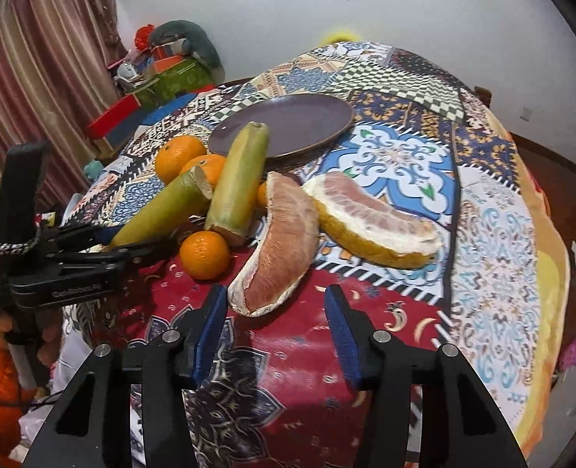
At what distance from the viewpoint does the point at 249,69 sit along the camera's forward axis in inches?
55.00

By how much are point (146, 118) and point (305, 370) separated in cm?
117.1

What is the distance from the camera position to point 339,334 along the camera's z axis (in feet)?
0.293

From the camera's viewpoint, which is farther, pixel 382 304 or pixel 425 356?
pixel 382 304

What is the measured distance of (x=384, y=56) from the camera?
437 millimetres

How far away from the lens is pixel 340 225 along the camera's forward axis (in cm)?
16.0

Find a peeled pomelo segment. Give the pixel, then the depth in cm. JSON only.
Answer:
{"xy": [281, 247], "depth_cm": 13.9}

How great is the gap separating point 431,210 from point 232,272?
0.167m

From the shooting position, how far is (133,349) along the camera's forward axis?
64mm

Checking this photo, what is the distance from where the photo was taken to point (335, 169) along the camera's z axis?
0.223 meters

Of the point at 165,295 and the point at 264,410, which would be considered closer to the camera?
the point at 264,410

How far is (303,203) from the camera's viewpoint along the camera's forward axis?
6.47 inches

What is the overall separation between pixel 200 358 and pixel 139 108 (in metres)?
1.304

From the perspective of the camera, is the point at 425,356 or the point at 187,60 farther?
the point at 187,60

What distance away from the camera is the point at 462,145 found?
0.230 metres

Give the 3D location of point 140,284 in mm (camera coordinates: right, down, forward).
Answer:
(-124, 43, 173)

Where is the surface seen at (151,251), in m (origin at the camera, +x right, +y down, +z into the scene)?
(-0.107, 0.014, 0.167)

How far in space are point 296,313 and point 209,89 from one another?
1.167 meters

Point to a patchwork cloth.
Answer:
(495, 247)
